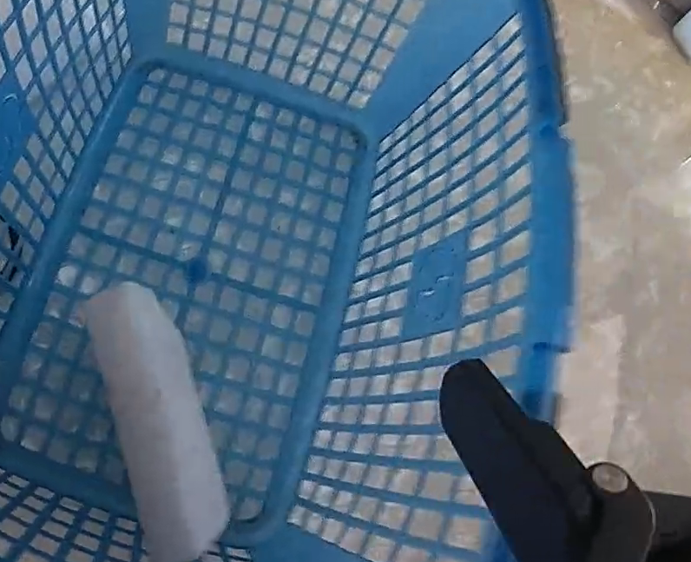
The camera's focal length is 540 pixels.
Q1. What's the range from the camera to the spot at column 172, row 443 (mm)? Leave out the unit.
A1. 194

Q2. Could you estimate how far the spot at column 577, row 93 is from the camera (mm)? Leave out the unit.
A2. 408

Q3. The spot at column 105, row 253 and the spot at column 556, row 341: which one is nearer to the camera?
A3. spot at column 556, row 341

